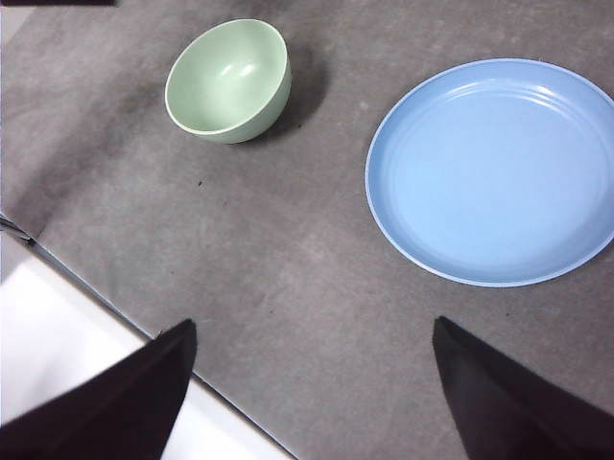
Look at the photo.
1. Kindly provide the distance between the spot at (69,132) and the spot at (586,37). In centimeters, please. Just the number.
58.3
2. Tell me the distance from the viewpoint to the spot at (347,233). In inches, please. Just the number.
15.3
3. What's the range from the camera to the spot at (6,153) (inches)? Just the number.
22.9
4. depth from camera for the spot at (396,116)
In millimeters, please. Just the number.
391
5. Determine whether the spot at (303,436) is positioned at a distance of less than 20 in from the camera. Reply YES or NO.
YES.
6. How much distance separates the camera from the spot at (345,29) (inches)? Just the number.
18.7
